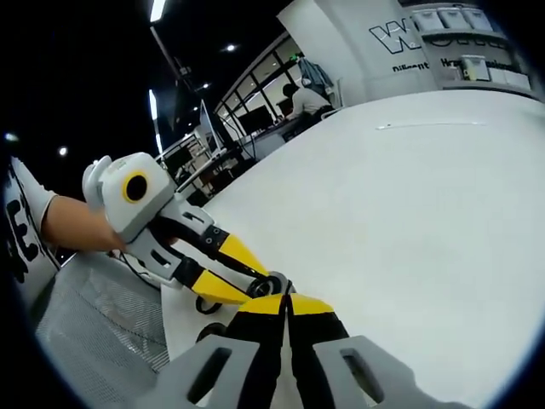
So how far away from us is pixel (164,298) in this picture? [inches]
9.0in.

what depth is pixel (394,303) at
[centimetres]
8.7cm.

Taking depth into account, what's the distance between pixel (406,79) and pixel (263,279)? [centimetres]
147.9cm.

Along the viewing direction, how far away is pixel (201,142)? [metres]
4.063m.

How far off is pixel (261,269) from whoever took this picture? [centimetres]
14.2cm.

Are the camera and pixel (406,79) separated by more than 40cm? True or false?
True.

